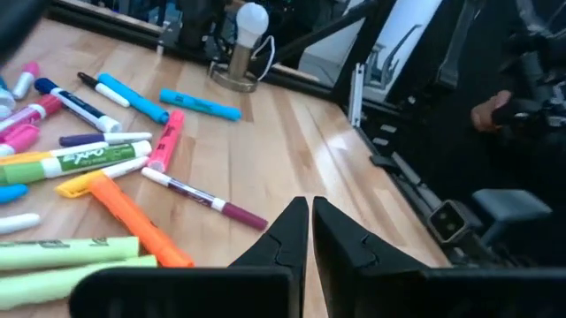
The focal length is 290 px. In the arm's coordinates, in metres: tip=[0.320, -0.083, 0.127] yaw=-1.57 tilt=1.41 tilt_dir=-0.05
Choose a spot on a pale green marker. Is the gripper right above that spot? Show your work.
Pale green marker: at (26, 254)
Where the gripper would land: below the picture
Gap right in the picture ≈ -0.144 m
Gap up in the picture ≈ 0.039 m
Picture right, in the arm's axes = (cos(yaw), sin(yaw)) = (cos(-1.57), sin(-1.57)) = (0.001, -1.000)
Picture up, in the arm's axes = (-sin(yaw), cos(yaw)) = (1.000, 0.001)
Move = gap right × picture right + gap up × picture up = -0.144 × (0.001, -1.000) + 0.039 × (1.000, 0.001) = (0.039, 0.144) m
Goal = tip + move = (0.320, -0.083) + (0.039, 0.144) = (0.359, 0.061) m
Length of the move = √(0.039² + 0.144²) = 0.149 m
Lined up (within 0.02 m)? 0.149 ≥ 0.02, so no
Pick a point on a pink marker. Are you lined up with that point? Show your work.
Pink marker: at (30, 73)
Where the gripper would land: below the picture
Gap right in the picture ≈ -0.301 m
Gap up in the picture ≈ 0.261 m
Picture right, in the arm's axes = (cos(yaw), sin(yaw)) = (cos(-1.57), sin(-1.57)) = (0.001, -1.000)
Picture up, in the arm's axes = (-sin(yaw), cos(yaw)) = (1.000, 0.001)
Move = gap right × picture right + gap up × picture up = -0.301 × (0.001, -1.000) + 0.261 × (1.000, 0.001) = (0.261, 0.301) m
Goal = tip + move = (0.320, -0.083) + (0.261, 0.301) = (0.581, 0.218) m
Length of the move = √(0.261² + 0.301²) = 0.398 m
Lined up (within 0.02 m)? 0.398 ≥ 0.02, so no
